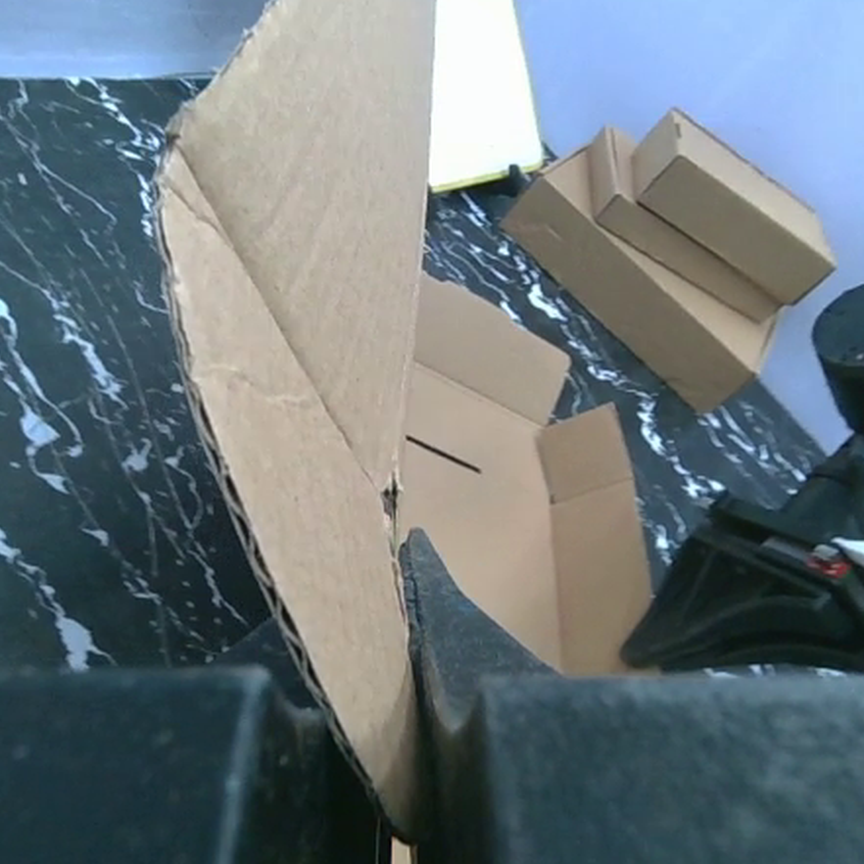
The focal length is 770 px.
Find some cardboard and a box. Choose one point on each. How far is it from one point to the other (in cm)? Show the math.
Cardboard: at (618, 210), depth ≈ 66.0 cm
Box: at (692, 181), depth ≈ 63.3 cm
Difference across the image ≈ 5.7 cm
Depth difference = 66.0 - 63.3 = 2.7 cm
Total distance = √(difference across the image² + depth difference²) = √(5.7² + 2.7²) = 6.3 cm
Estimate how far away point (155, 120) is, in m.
0.55
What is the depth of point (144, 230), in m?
0.48
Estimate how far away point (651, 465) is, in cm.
61.7
